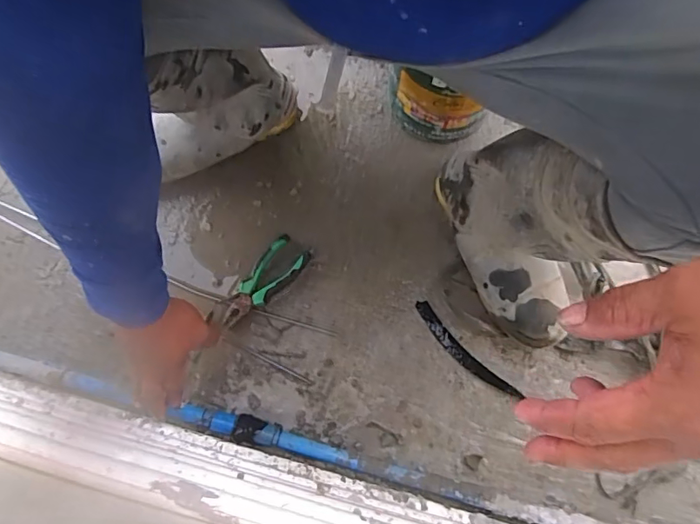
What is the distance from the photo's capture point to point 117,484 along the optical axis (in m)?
0.406

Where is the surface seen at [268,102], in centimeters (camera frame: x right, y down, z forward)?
(-11.7, -22.9, 71.0)

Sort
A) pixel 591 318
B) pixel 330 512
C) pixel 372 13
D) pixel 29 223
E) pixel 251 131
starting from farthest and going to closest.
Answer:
1. pixel 29 223
2. pixel 251 131
3. pixel 330 512
4. pixel 372 13
5. pixel 591 318

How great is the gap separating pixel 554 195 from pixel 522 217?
114mm

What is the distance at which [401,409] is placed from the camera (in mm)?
683

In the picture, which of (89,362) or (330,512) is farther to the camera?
(89,362)

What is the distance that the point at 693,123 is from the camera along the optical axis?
0.302 m

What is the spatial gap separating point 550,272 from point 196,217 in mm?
523

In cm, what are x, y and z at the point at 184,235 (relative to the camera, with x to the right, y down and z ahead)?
(-25.2, -4.0, 75.9)

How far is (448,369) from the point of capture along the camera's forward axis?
699 millimetres

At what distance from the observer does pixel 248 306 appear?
2.356ft

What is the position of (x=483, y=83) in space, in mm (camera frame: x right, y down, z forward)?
(126, -168, 467)

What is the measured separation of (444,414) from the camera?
0.687 metres

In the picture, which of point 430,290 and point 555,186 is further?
point 430,290

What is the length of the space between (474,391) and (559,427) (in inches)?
17.77

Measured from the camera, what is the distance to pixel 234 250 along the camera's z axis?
2.472 feet

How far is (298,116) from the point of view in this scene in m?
0.805

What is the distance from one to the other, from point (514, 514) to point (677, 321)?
493 mm

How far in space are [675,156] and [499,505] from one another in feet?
1.549

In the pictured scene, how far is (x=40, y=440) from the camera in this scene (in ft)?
1.438

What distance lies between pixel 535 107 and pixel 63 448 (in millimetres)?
500

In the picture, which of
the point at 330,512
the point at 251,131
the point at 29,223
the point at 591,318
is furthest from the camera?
the point at 29,223

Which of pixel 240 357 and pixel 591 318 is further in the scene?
pixel 240 357
